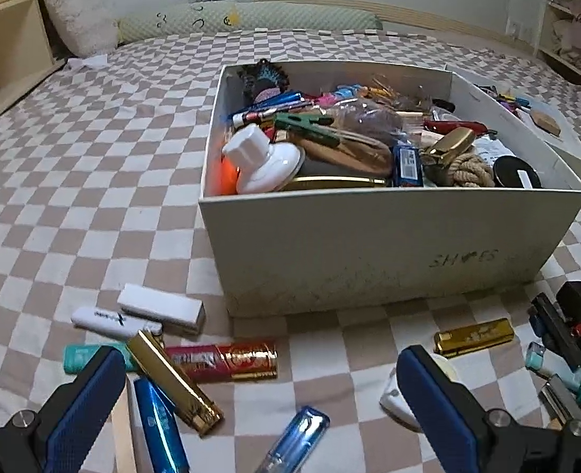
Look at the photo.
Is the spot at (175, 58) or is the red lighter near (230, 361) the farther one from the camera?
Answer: spot at (175, 58)
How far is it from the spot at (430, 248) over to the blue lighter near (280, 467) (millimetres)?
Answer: 166
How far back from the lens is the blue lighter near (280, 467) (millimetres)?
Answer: 152
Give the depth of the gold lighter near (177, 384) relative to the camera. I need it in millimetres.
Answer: 180
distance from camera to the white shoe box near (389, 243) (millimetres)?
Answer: 197
